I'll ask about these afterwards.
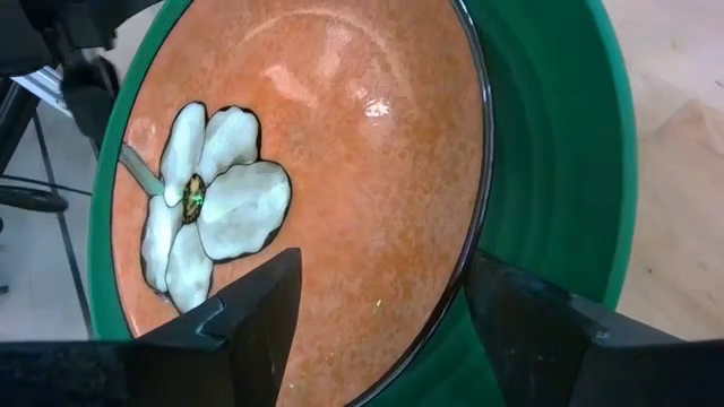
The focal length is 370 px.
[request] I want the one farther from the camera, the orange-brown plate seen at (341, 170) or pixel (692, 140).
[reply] The orange-brown plate seen at (341, 170)
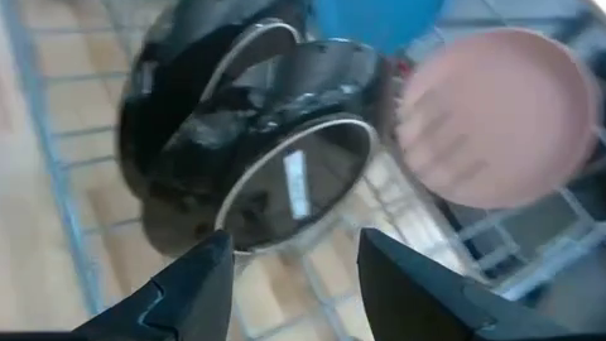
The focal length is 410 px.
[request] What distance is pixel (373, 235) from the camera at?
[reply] 3.9 in
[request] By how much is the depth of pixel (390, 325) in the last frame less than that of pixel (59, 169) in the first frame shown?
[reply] 87.2 in
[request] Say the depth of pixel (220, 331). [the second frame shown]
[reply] 3.3 in
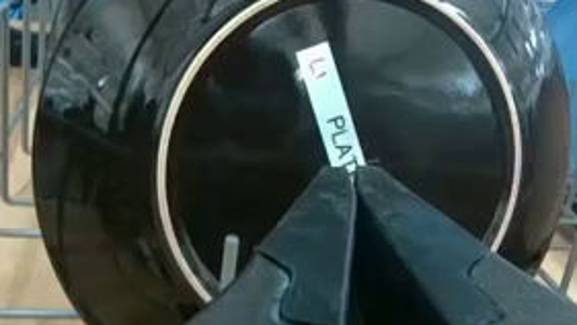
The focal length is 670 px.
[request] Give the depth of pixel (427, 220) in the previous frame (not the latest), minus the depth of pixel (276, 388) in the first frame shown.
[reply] 17.1 in
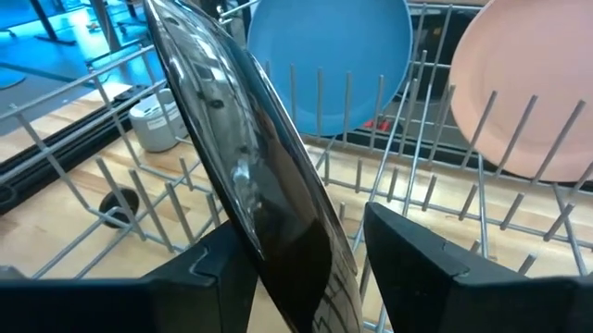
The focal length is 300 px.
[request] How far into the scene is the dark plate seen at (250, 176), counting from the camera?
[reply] 3.0 in
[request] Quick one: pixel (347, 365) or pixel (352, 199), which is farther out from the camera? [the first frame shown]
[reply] Pixel (352, 199)
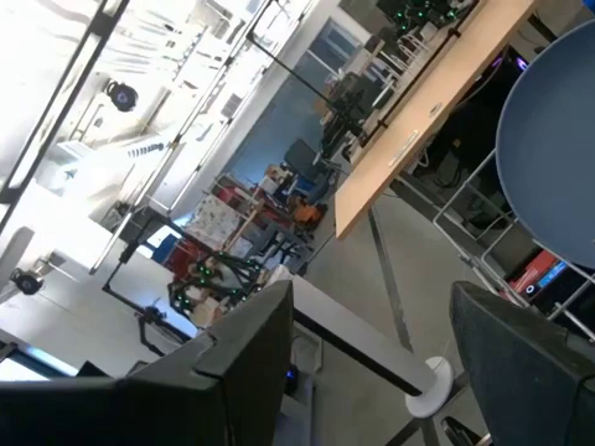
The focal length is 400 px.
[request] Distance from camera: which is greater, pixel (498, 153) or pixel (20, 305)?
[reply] Pixel (20, 305)
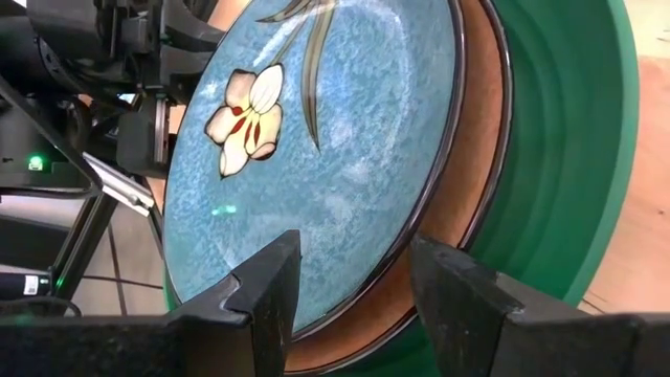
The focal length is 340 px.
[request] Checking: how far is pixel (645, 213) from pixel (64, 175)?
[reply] 13.1 in
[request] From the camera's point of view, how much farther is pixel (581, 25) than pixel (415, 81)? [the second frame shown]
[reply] 50.4 in
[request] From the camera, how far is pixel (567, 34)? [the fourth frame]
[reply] 10.8 in
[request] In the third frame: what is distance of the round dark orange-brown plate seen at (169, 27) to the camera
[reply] 8.2 in
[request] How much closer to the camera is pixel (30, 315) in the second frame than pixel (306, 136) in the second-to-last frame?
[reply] 171.3 in
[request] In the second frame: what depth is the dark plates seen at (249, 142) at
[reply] 9.1 in
